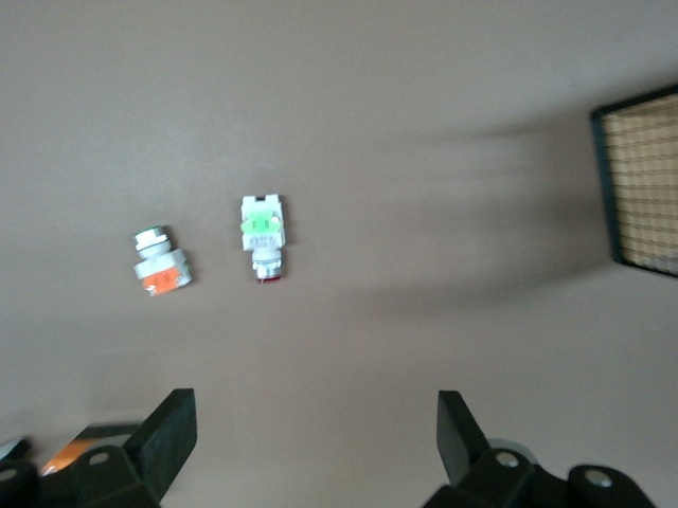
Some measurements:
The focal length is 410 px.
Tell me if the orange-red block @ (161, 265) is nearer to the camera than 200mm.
No.

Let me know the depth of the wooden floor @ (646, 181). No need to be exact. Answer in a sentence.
The wooden floor @ (646, 181) lies at roughly 376mm from the camera.

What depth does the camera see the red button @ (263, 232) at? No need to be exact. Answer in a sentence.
The estimated depth of the red button @ (263, 232) from the camera is 392mm.

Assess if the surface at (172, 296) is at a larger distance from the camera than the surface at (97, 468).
Yes.

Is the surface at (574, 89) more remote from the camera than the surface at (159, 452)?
Yes.

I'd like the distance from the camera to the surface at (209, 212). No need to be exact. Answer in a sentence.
The surface at (209, 212) has a depth from the camera of 416mm.

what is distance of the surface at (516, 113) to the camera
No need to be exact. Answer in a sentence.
From the lens, the surface at (516, 113) is about 404mm away.

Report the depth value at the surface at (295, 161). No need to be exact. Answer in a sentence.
In camera coordinates, the surface at (295, 161) has a depth of 409mm.

